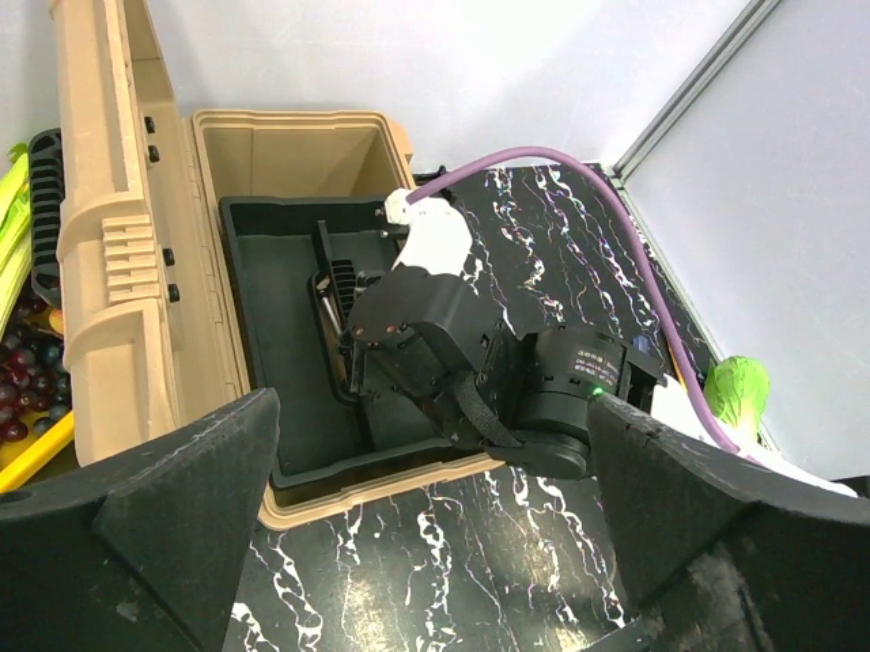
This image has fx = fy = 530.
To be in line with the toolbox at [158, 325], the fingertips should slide 106 mm left.
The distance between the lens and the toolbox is 203 mm.
